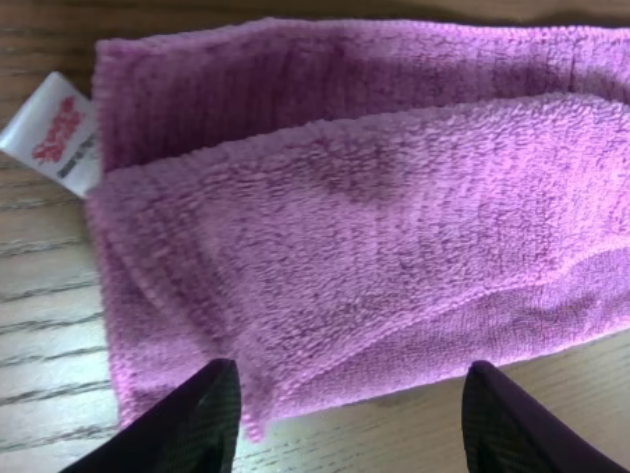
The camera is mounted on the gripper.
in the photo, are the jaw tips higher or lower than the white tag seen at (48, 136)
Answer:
Lower
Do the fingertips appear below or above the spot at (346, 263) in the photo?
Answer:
Below
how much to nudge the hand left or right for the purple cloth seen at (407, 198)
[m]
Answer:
Right: 0.018 m
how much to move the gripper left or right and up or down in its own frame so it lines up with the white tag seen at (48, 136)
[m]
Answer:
Left: 0.075 m and up: 0.042 m
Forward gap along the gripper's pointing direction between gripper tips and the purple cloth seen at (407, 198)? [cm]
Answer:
4.9 cm
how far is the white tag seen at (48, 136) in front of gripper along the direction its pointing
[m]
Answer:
0.040 m
